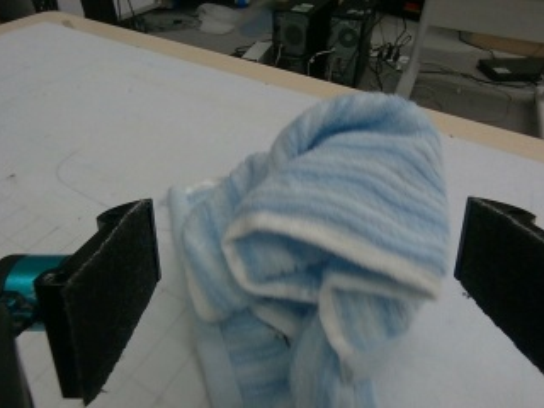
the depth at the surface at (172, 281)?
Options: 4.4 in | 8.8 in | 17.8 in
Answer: 8.8 in
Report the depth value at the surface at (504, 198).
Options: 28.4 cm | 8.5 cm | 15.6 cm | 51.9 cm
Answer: 28.4 cm
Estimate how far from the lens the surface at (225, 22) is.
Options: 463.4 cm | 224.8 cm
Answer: 224.8 cm
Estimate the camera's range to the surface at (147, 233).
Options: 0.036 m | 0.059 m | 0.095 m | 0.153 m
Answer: 0.095 m
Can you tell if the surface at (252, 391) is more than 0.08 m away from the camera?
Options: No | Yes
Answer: Yes
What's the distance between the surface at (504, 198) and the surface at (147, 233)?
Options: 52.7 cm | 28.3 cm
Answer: 28.3 cm
